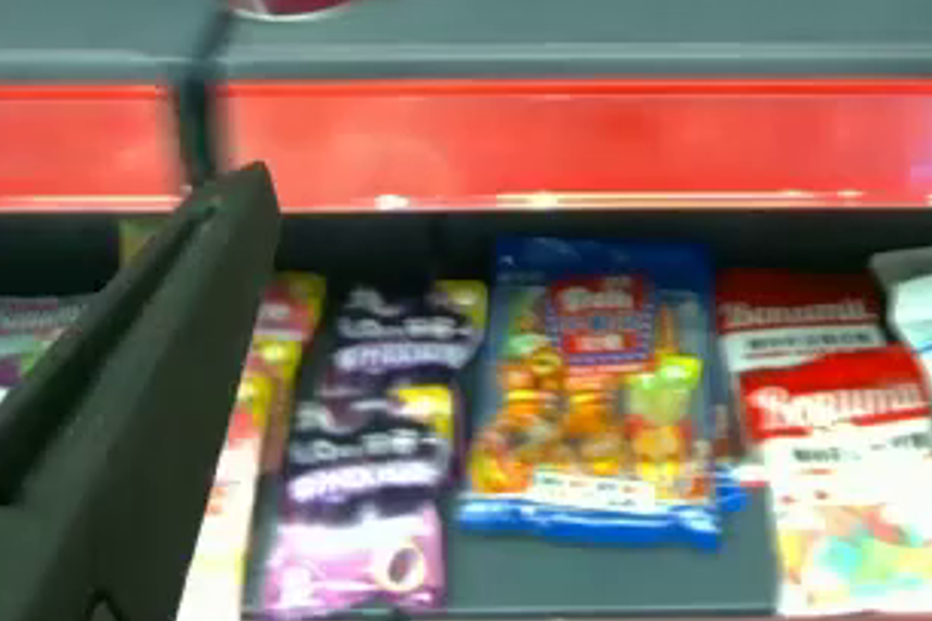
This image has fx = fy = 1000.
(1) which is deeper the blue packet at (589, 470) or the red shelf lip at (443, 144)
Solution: the blue packet
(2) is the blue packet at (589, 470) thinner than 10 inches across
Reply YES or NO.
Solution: YES
